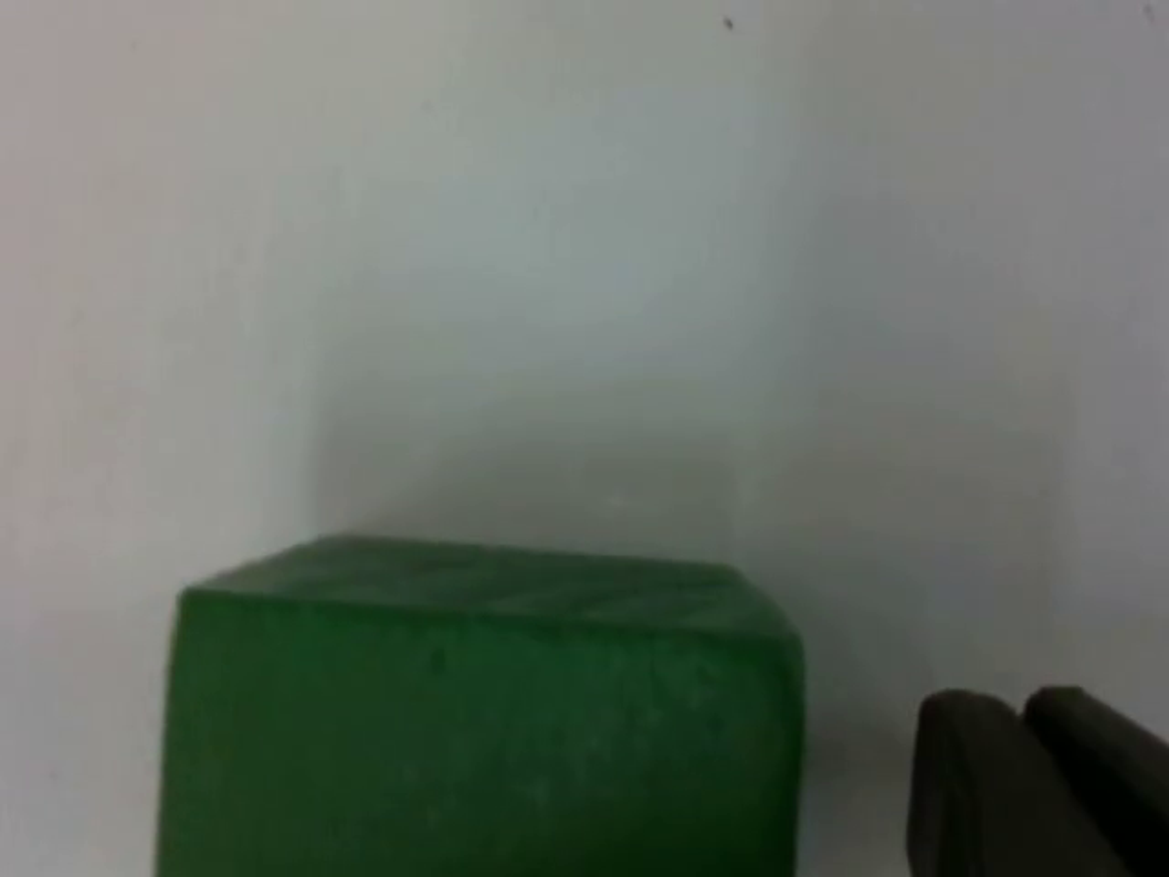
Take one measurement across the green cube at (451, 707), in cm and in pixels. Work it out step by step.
Real size ≈ 4.9 cm
Edges: (167, 707), (804, 707)
Size in pixels = 804 − 167 = 637 px
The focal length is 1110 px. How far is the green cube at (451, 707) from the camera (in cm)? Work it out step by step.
Distance = focal length × real size / size in pixels = 1110 × 4.9 / 637 = 8.5 cm
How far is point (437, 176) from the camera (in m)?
0.135
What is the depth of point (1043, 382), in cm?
13.3
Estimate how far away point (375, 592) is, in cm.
9.2
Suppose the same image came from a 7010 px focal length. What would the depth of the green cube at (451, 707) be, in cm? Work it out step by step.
Distance = focal length × real size / size in pixels = 7010 × 4.9 / 637 = 53.9 cm
